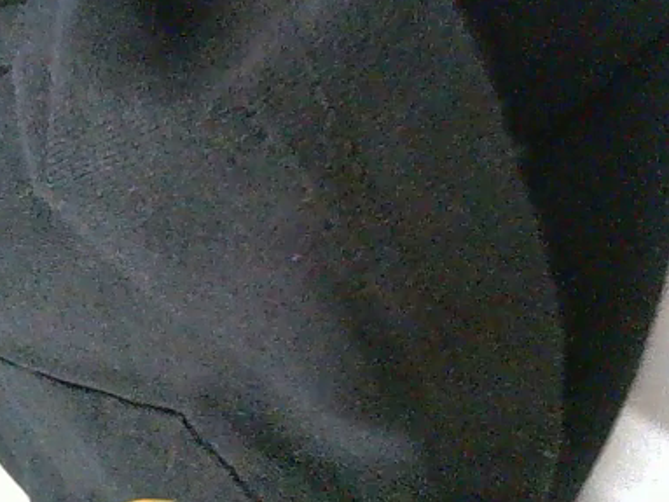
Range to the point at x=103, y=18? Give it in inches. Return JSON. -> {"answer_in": 3.5}
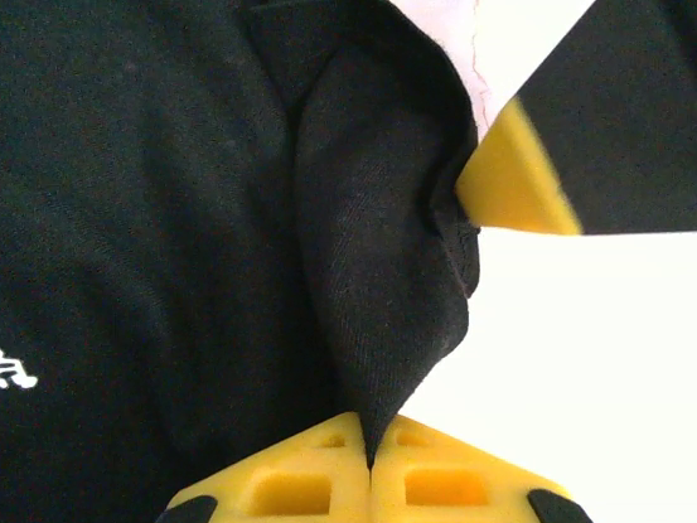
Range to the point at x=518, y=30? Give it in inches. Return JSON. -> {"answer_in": 10.2}
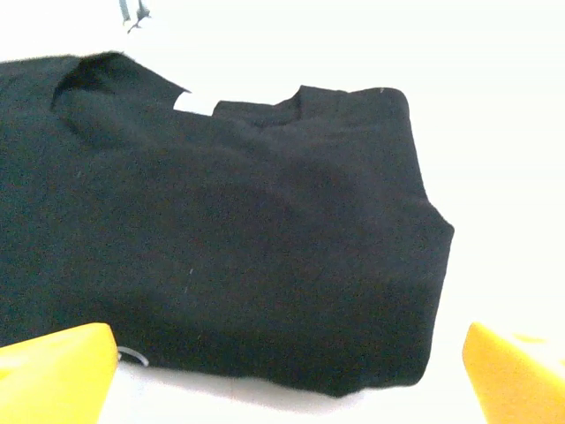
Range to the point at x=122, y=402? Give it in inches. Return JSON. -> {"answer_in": 5.8}
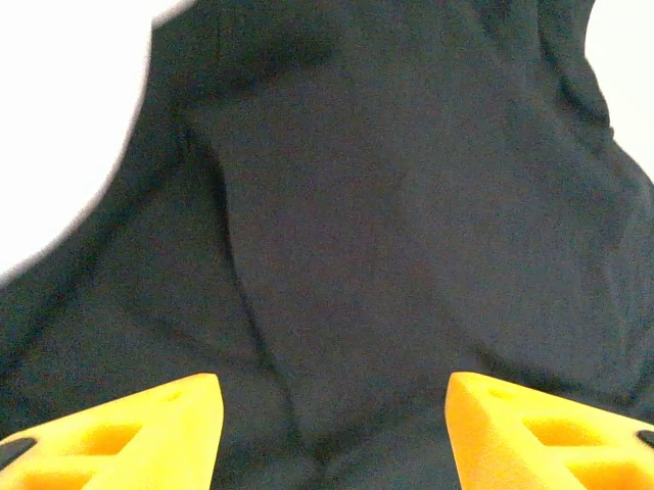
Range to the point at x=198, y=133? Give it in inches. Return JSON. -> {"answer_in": 6.3}
